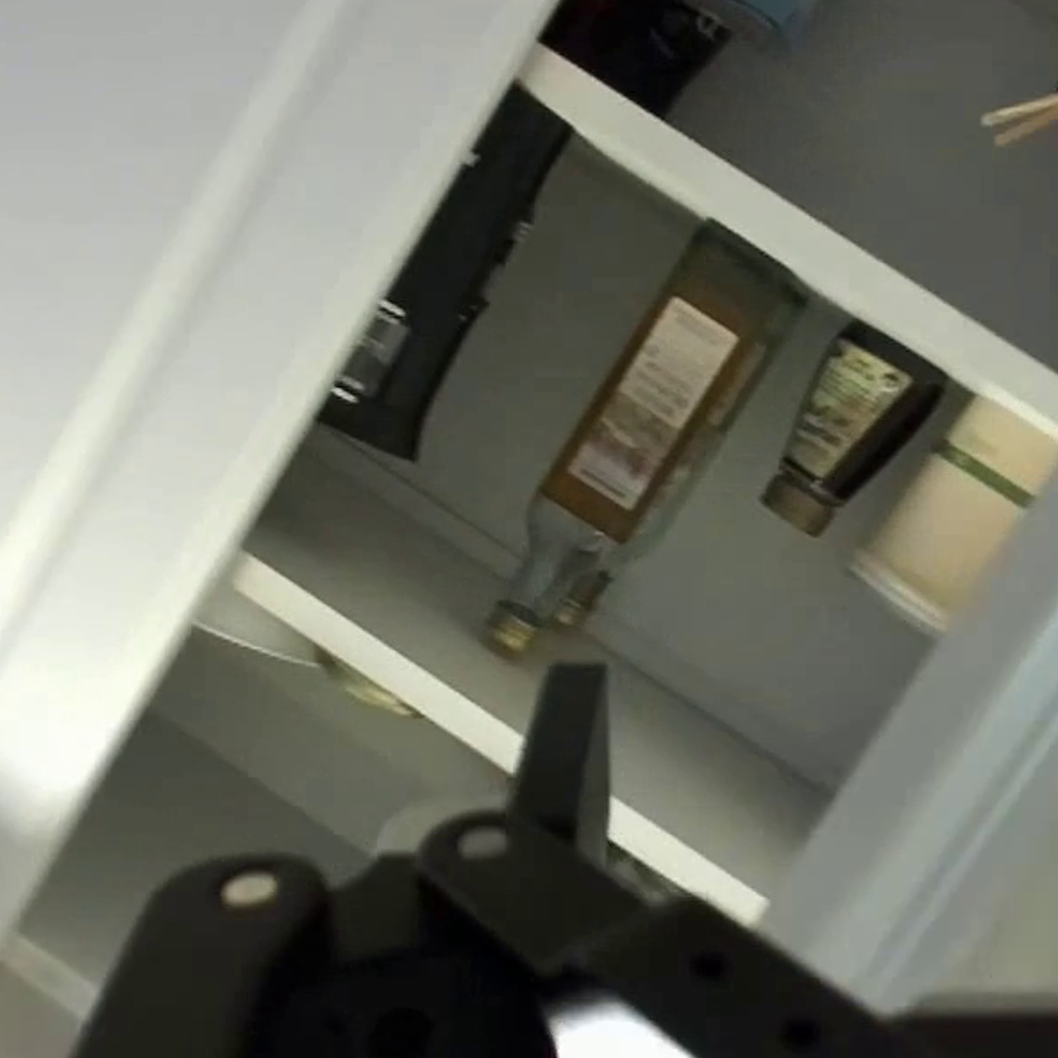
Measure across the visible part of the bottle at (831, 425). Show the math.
Physical span ≈ 6.2 cm
Endpoints: (800, 406), (888, 461)
Span in the image = √((888 − 800)² + (461 − 406)²) = 104 px
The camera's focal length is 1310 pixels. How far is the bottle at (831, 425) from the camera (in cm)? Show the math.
Depth = focal length × physical span / span in the image = 1310 × 6.2 / 104 = 78.1 cm
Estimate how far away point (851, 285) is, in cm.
67.4
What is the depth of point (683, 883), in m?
0.712
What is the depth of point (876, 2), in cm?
86.9
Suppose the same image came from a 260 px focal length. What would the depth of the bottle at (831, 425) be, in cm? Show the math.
Depth = focal length × physical span / span in the image = 260 × 6.2 / 104 = 15.5 cm
